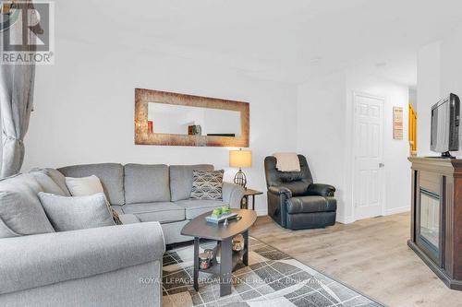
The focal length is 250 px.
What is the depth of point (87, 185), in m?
2.48
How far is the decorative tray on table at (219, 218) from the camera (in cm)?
220.1
